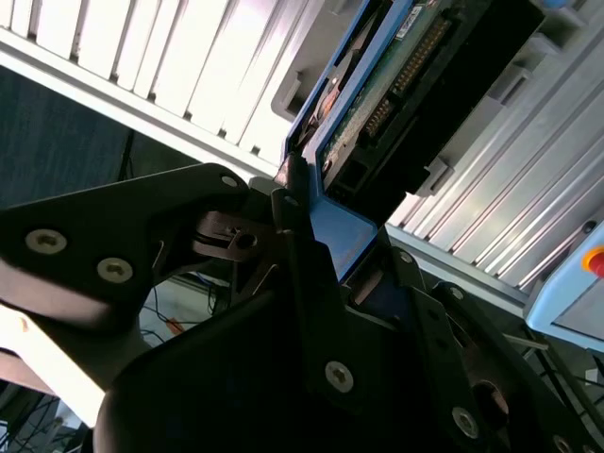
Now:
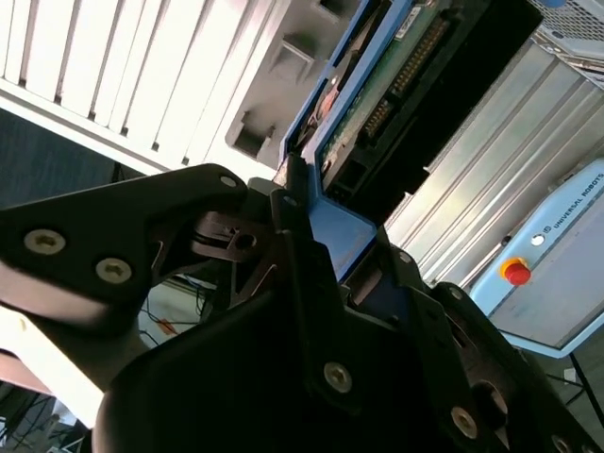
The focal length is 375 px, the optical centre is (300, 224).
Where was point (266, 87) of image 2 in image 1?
[324, 41]
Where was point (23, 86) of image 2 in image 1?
[32, 40]
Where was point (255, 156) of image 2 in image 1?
hidden
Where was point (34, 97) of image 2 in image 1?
[45, 54]
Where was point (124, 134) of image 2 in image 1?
[151, 100]
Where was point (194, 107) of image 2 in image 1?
[236, 67]
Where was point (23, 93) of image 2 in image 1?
[32, 49]
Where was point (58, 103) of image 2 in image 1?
[75, 62]
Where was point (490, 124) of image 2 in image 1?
[583, 88]
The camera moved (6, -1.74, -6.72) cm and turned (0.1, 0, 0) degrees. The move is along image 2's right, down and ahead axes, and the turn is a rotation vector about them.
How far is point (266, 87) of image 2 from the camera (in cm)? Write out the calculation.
Same point in image 1: (324, 41)
Lens distortion: small
Without the rotation = (324, 41) rotated by (-0.1, 0, 0) degrees = (324, 42)
Shift in x = 324 - 266 = 58 px
Pixels from centre = 324 - 300 = 24 px
Depth = (focal length * move right - pixels from centre * move ahead) / shift = (375 * 6 - 24 * (-6.72)) / 58 = (2250 - (-161.28)) / 58 = 2411.28 / 58 = 41.6 cm
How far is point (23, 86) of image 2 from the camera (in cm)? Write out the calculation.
Same point in image 1: (32, 40)
Lens distortion: small
Without the rotation = (32, 40) rotated by (-0.1, 0, 0) degrees = (32, 41)
Shift in y = 41 - 86 = -45 px
Pixels from centre = 41 - 224 = -183 px
Depth = (focal length * move down - pixels from centre * move ahead) / shift = (375 * (-1.74) - (-183) * (-6.72)) / (-45) = (-652.5 - 1229.76) / (-45) = -1882.26 / (-45) = 41.8 cm
